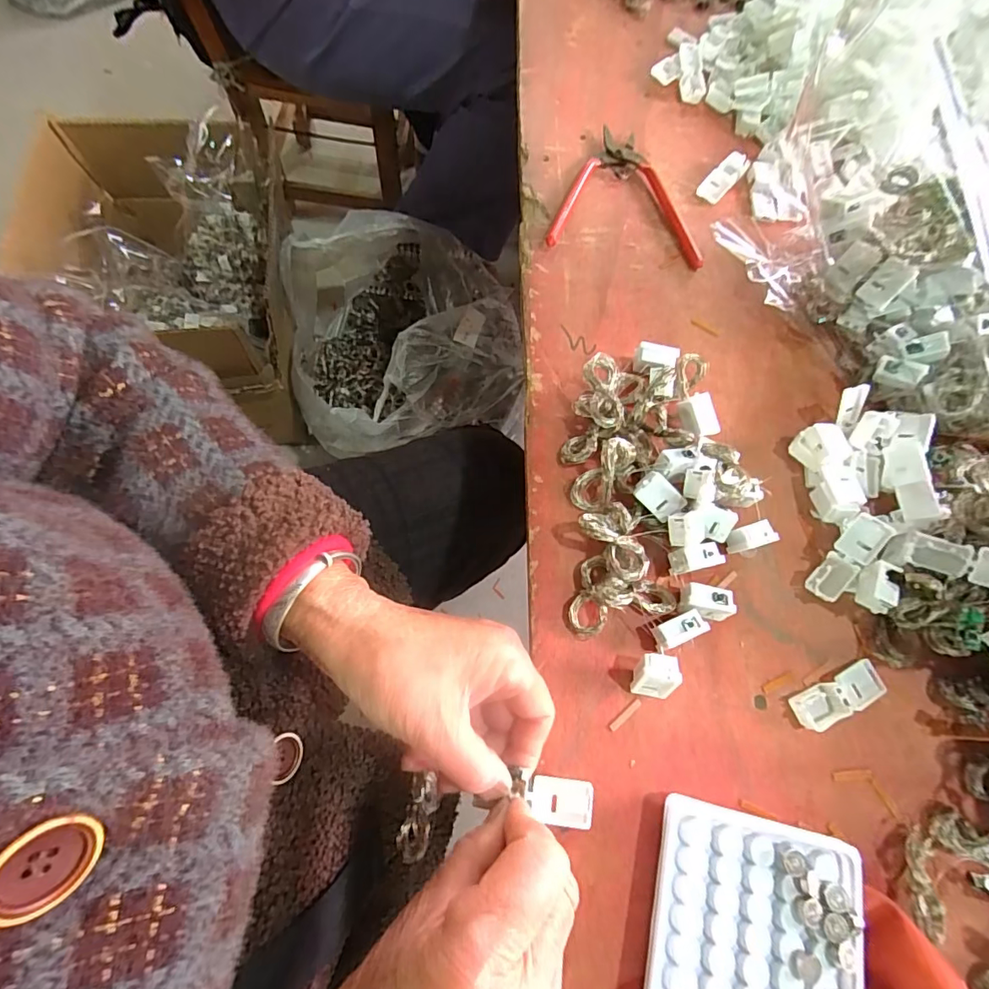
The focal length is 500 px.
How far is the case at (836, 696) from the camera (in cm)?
27.9
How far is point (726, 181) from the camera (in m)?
0.418
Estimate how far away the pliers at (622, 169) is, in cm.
40.0
